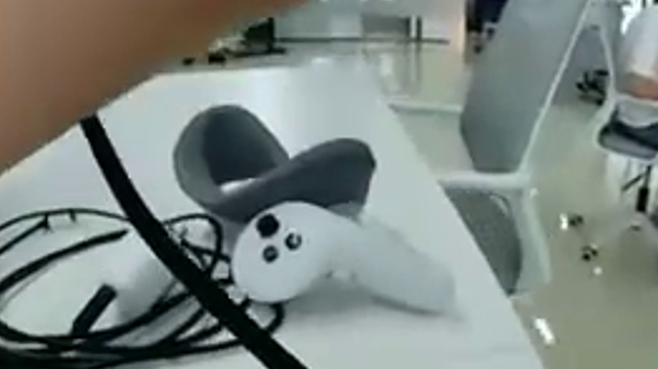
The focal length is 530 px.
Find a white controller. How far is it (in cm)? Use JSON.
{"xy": [297, 244], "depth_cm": 31.3}
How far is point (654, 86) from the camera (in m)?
1.624
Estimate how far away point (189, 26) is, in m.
0.070
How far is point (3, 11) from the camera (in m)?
0.061
